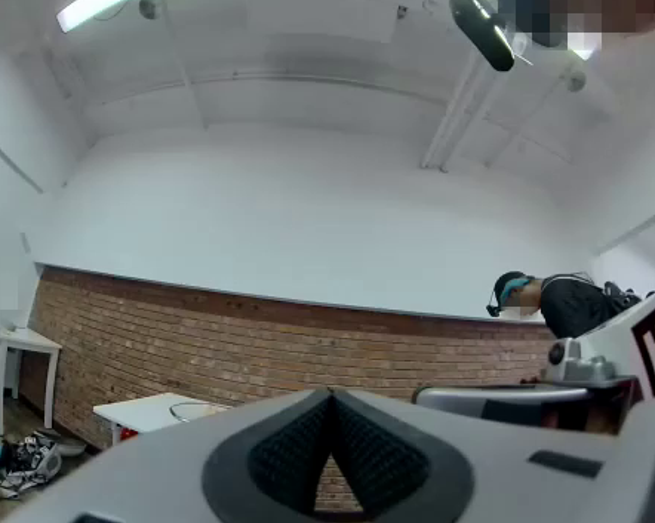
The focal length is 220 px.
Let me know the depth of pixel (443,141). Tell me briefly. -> Depth: 1.66 meters.
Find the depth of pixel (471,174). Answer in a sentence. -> Pixel (471,174) sits about 2.02 meters away.
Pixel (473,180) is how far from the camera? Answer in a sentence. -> Pixel (473,180) sits about 1.99 meters away.
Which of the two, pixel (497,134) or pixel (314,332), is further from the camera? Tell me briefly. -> pixel (497,134)
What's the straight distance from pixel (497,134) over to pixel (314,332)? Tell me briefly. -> About 2.51 meters, straight-line.
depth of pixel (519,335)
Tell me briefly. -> Looks like 1.51 meters.
